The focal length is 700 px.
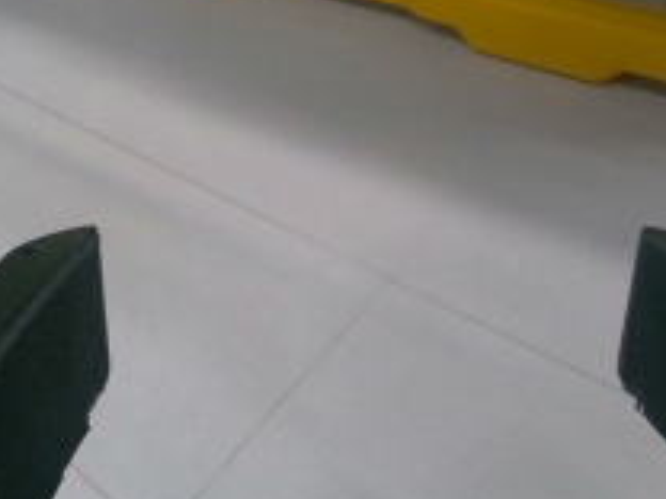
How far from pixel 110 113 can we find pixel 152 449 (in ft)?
0.501

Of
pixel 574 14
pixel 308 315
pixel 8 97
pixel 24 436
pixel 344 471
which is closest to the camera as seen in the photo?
pixel 24 436

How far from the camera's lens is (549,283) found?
19.9 centimetres

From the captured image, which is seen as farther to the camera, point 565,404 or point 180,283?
point 180,283

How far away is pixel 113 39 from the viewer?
0.317 metres

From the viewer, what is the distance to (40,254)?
0.287 ft

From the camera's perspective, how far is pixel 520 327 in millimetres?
190

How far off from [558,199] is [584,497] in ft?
0.309

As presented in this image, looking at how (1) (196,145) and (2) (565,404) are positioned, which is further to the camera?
(1) (196,145)

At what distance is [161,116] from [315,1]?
9.7 centimetres

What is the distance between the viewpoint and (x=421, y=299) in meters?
0.199

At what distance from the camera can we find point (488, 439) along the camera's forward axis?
17.0 centimetres

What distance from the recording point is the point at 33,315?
0.243 feet

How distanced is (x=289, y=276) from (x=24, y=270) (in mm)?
129

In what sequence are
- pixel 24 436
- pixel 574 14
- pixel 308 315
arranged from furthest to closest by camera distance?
pixel 574 14 → pixel 308 315 → pixel 24 436

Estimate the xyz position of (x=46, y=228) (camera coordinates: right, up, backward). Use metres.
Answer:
(-0.099, 0.007, -0.235)

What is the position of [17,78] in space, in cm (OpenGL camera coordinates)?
(-14.2, 7.7, -30.3)

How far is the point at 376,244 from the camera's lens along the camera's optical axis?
215 millimetres

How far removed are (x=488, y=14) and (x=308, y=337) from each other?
143 mm

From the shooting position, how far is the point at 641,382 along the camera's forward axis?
0.099m

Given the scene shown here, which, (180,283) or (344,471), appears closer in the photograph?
(344,471)

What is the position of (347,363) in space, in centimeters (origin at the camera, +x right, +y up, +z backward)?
(0.4, -3.0, -18.8)
